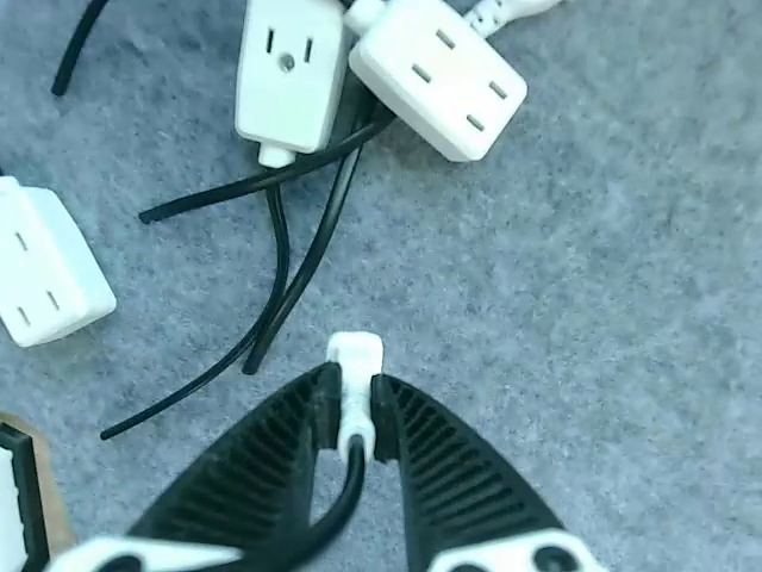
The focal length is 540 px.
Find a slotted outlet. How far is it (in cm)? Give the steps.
Pixel: (441, 78)
Edges: (401, 118), (478, 34)
Apparent span = √((478 − 401)² + (118 − 34)²) = 114 px
Real span ≈ 3.3 cm
Distance = focal length × real span ÷ apparent span = 540 × 3.3 ÷ 114 = 15.6 cm
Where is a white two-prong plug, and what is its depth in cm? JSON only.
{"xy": [355, 353], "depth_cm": 14.6}
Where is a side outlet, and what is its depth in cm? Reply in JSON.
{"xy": [42, 268], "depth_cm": 17.5}
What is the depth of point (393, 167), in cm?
18.7
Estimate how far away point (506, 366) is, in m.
0.198
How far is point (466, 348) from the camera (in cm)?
19.7
